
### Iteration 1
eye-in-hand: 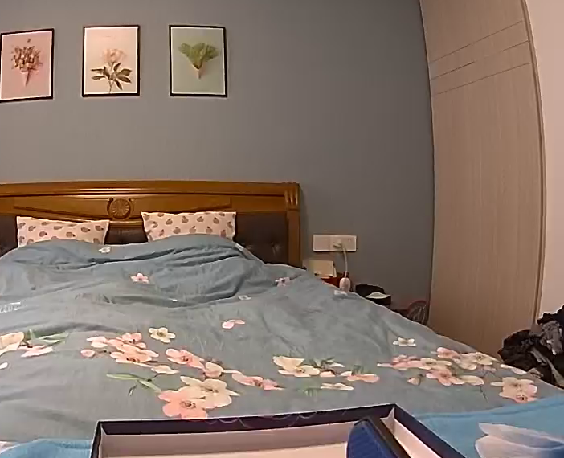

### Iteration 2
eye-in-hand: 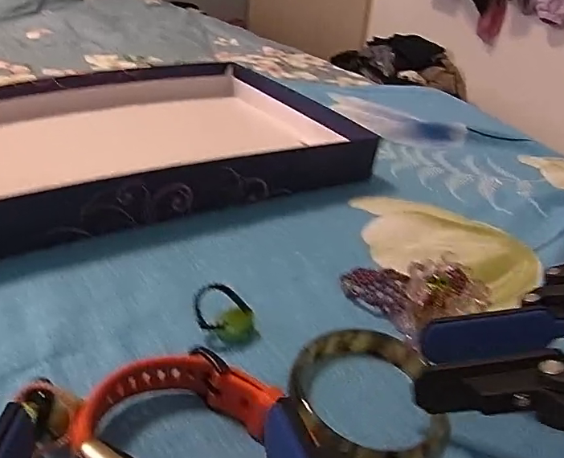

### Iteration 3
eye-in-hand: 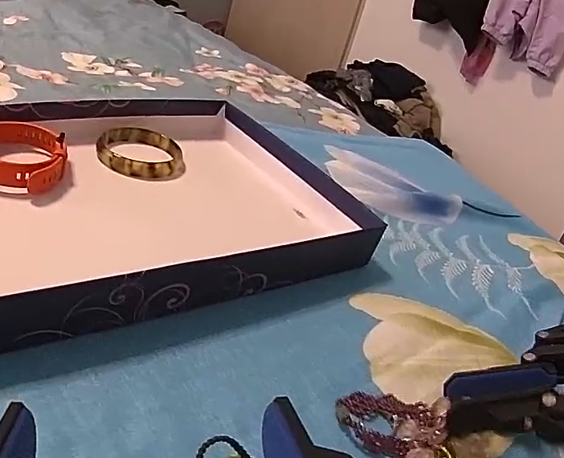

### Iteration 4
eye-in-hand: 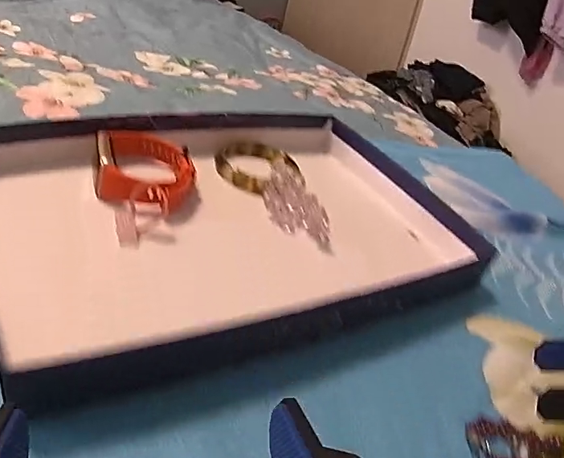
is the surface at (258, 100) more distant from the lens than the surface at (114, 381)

yes

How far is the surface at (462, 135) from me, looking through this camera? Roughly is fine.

around 1.6 m

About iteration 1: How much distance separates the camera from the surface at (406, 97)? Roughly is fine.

around 2.8 m

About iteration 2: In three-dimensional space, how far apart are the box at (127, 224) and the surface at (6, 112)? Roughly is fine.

around 0.2 m

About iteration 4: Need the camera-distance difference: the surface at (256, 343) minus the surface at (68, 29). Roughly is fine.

around -0.7 m

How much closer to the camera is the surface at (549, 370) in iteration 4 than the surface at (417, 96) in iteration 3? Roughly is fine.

1.5 m

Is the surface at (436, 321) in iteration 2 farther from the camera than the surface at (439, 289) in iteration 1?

no

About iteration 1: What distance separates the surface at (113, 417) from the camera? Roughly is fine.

around 0.6 m

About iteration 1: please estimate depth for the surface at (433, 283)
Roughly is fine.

around 2.9 m

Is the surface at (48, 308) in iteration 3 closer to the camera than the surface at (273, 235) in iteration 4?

yes

